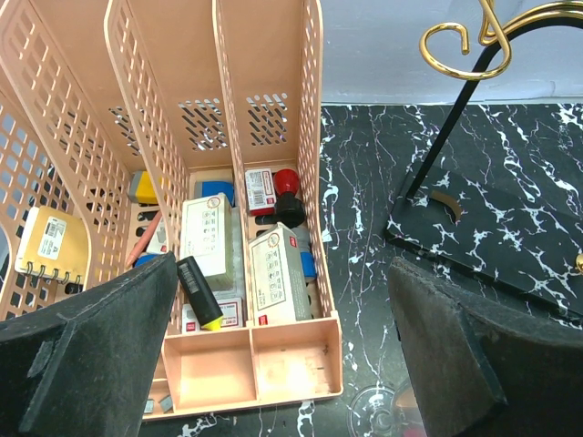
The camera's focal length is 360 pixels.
Q1. farther from camera: point x=178, y=96 than point x=334, y=61? Yes or no?
A1. no

Q2. farther from camera: point x=44, y=366 than point x=308, y=403? Yes or no?
A2. no

Q3. farther from camera: point x=232, y=214 than point x=503, y=373? Yes or no?
A3. yes

Q4. How much distance separates the camera from point x=318, y=131, in centimeters? Tell me briefly.
A4. I'd say 32.6 cm.

Q5. Please determine how far apart point x=334, y=61 and point x=308, y=403 are. [centimeters] Tell me briefly.
A5. Around 49.5 cm, point to point.

Q6. How much is the distance from point x=232, y=214 to point x=44, y=366, in centimeters? Tell me briefly.
A6. It comes to 38.8 cm.

